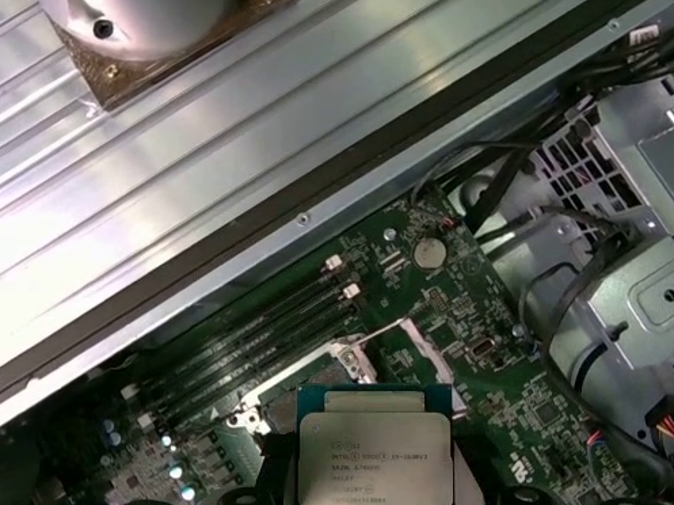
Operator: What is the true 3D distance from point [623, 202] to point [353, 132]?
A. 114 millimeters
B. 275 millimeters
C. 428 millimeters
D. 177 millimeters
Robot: D
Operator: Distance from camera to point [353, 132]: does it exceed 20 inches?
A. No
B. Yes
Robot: A
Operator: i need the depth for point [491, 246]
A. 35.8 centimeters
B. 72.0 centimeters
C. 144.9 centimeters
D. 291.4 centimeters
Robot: A
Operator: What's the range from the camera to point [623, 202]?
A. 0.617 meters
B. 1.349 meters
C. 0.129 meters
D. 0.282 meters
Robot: D
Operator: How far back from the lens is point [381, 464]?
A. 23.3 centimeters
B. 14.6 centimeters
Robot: B
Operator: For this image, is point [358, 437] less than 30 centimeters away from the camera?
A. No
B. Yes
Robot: B
